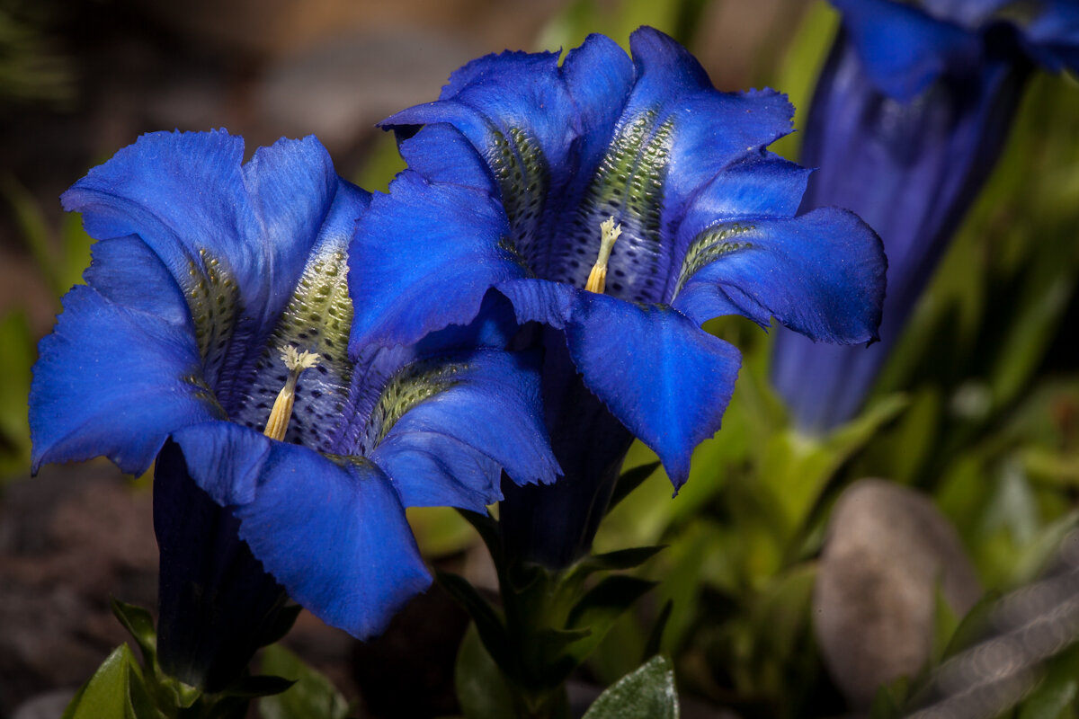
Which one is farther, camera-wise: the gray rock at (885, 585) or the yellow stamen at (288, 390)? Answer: gray rock
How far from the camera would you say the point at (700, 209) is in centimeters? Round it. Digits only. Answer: 17
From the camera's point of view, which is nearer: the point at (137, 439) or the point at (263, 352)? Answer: point at (137, 439)
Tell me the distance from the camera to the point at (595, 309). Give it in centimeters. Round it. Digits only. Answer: 14
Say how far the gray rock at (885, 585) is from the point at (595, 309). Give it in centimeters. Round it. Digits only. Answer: 12
